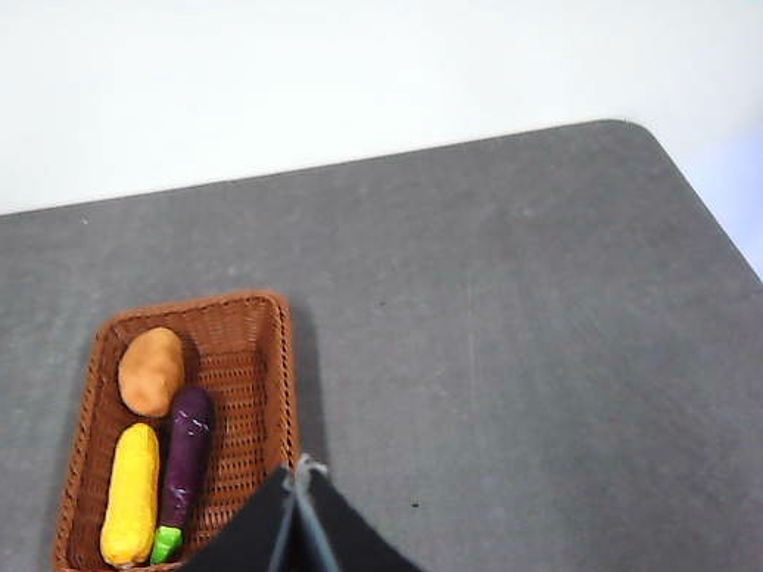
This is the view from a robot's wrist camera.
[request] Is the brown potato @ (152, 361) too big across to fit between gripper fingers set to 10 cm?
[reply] No
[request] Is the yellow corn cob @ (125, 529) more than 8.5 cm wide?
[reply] No
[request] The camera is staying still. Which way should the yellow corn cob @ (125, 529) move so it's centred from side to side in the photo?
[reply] Right
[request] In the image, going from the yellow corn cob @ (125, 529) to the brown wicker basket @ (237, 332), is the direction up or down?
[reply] Up
